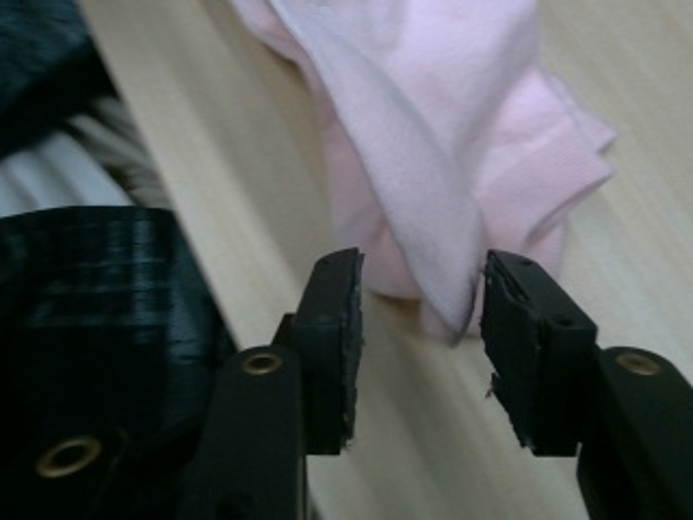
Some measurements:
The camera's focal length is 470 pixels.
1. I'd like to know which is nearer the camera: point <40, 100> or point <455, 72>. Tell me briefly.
Going with point <455, 72>.
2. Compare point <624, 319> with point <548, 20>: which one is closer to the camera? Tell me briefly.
Point <624, 319>, I think.
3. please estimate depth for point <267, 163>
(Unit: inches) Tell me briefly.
About 6.2 inches from the camera.
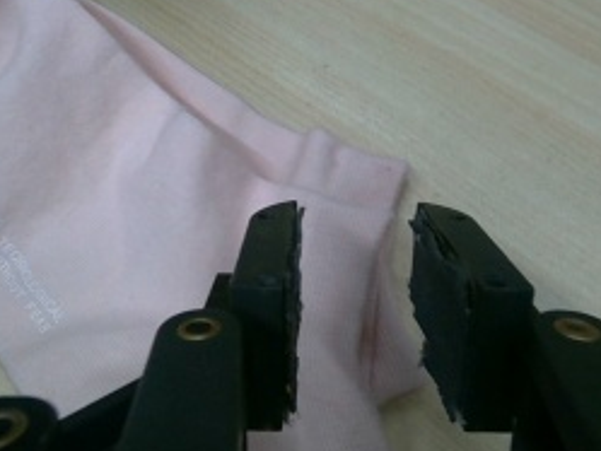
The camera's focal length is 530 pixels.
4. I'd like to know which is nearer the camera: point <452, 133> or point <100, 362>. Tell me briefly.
Going with point <100, 362>.
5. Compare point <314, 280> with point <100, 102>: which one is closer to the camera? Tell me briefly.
Point <314, 280>, I think.
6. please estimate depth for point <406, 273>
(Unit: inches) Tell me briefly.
About 5.1 inches from the camera.
